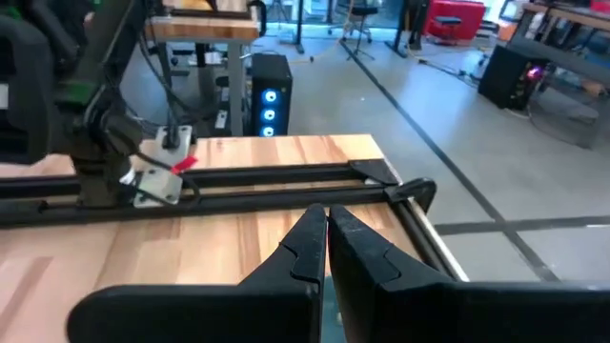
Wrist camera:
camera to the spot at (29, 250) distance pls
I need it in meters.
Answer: 0.336 m.
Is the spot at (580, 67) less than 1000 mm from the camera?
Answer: Nope.
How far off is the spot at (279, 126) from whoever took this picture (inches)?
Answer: 79.2 in.
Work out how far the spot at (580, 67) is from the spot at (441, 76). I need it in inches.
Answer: 50.1 in.
